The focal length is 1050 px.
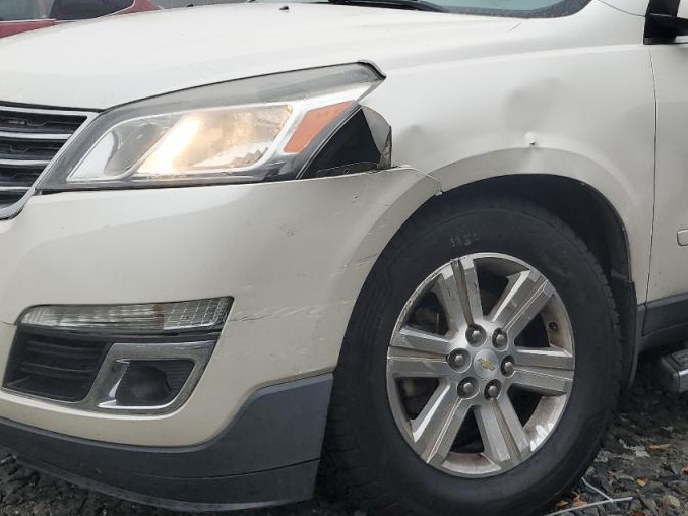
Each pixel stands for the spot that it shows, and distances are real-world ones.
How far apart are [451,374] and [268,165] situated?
654mm

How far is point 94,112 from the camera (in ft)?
7.21

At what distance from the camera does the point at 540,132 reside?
240 cm

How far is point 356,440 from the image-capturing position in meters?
2.25

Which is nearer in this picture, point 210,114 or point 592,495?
point 210,114

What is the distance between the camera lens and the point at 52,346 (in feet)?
7.20

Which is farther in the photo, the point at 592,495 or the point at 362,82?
the point at 592,495

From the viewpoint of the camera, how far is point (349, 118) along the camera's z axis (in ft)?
6.96

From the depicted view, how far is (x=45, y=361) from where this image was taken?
7.25 feet

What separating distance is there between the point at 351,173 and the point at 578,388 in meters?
0.86

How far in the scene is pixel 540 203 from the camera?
102 inches

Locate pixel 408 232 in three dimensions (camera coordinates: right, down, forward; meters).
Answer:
(0.14, -0.06, 2.26)

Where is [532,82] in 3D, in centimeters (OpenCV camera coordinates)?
(44, -41, 240)

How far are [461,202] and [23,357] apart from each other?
0.97 meters

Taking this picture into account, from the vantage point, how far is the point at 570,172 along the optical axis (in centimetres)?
245

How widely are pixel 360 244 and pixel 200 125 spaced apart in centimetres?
40

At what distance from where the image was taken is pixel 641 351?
2.79 meters

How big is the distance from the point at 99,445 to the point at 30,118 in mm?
705

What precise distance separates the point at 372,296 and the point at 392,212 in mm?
181

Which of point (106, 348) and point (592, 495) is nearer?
point (106, 348)

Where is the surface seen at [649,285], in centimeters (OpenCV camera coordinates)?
(80, 7, 269)
